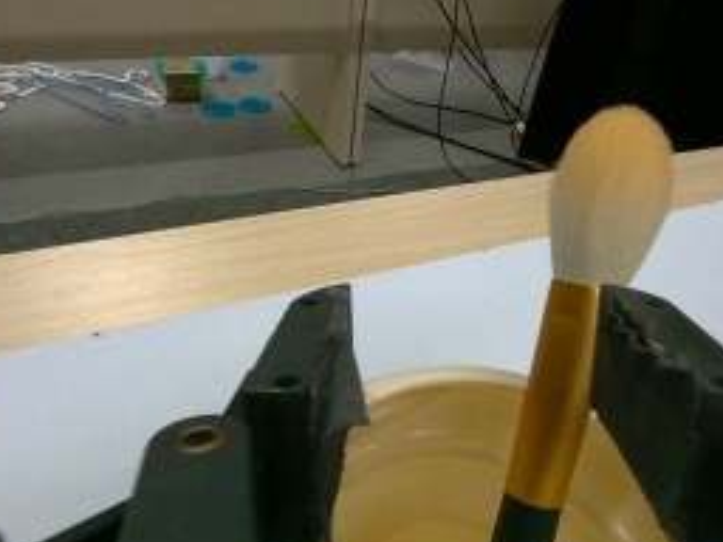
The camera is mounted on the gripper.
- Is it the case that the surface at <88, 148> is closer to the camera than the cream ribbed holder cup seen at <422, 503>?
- no
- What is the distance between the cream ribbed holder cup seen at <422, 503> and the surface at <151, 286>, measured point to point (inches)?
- Straight line: 9 in.
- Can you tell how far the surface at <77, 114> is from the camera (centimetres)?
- Roughly 188 cm from the viewpoint.
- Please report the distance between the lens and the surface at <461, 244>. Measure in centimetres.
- It's 39 cm away.
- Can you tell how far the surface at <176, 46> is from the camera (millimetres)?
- About 1429 mm from the camera.
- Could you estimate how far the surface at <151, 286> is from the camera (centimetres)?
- Estimated at 33 cm.
